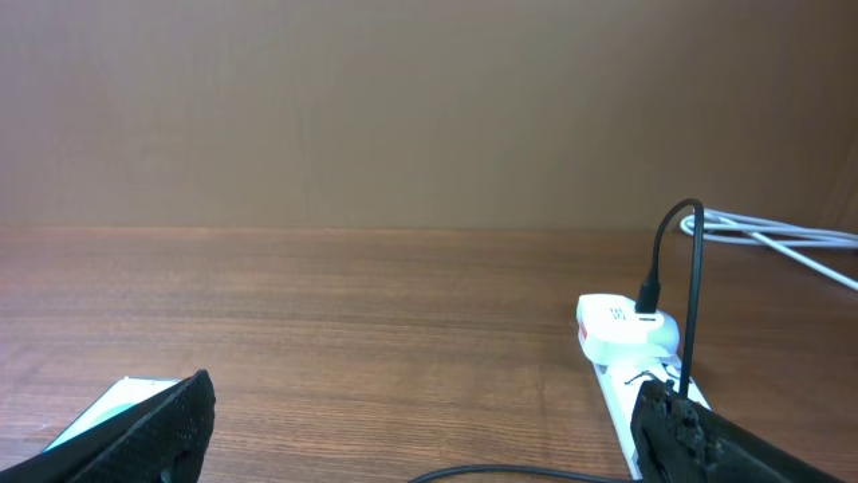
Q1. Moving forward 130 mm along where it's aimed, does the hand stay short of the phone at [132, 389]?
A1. yes

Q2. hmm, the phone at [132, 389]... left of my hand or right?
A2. left

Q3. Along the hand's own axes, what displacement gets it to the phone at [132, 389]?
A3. 241 mm to the left, 186 mm down and 196 mm forward

